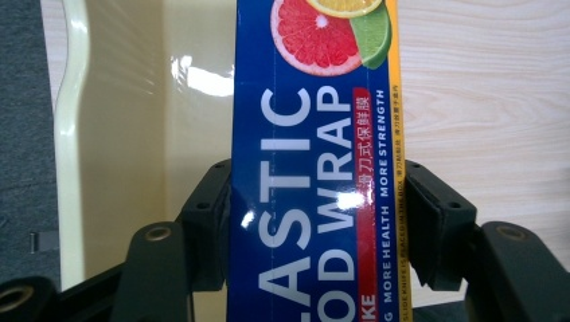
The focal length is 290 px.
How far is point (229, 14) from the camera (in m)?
0.282
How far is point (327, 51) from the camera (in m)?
0.091
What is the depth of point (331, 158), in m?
0.086
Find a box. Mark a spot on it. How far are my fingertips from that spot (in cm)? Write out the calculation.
Where the fingertips would meet: pixel (310, 180), depth ≈ 11.4 cm
Box: pixel (319, 258), depth ≈ 8.2 cm
Forward = object depth - fingertip depth = 8.2 - 11.4 = -3.2 cm
Right of the fingertips ≈ 0.0 cm
Down from the fingertips ≈ 2.0 cm
Distance = √(forward² + right² + down²) = √((-3.2)² + 0.0² + 2.0²) = 3.8 cm
